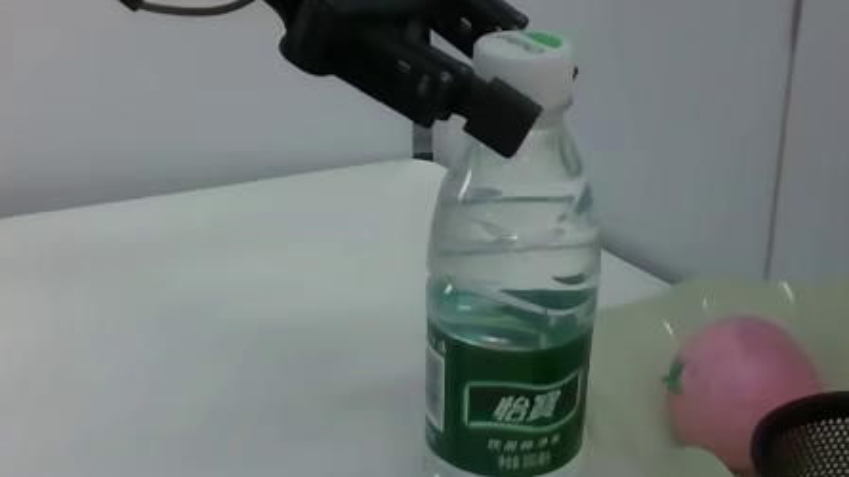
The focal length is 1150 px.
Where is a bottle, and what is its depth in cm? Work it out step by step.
Position in the image: (514, 260)
Edge pixels: (427, 282), (597, 285)
Apparent size = sqrt((597 - 427)^2 + (285 - 282)^2) = 170 px
Physical size: about 5.8 cm
Depth = focal length * physical size / apparent size = 1150 * 5.8 / 170 = 39.2 cm
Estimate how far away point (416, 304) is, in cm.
68.4
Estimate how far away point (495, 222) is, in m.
0.378
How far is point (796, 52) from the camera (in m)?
0.577
